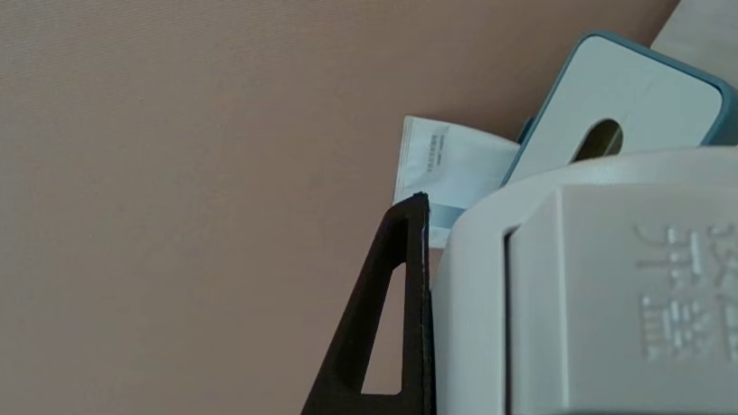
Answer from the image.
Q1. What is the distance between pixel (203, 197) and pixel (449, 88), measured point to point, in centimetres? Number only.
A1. 17.8

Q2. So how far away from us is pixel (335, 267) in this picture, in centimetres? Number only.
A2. 45.8

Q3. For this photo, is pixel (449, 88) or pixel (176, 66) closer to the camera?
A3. pixel (176, 66)

